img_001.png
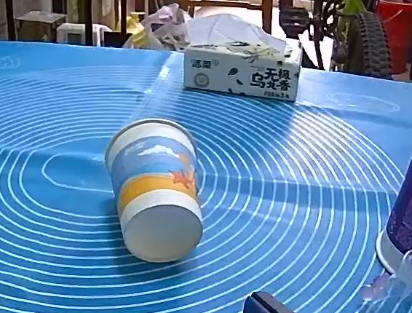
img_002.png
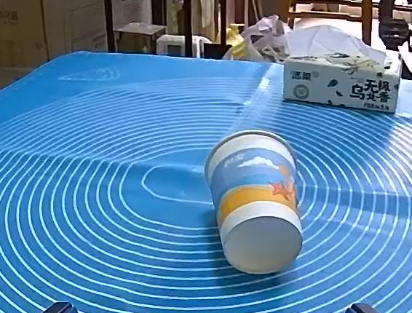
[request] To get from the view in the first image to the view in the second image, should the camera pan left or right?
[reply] left
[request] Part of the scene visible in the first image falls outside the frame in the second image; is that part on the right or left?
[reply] right
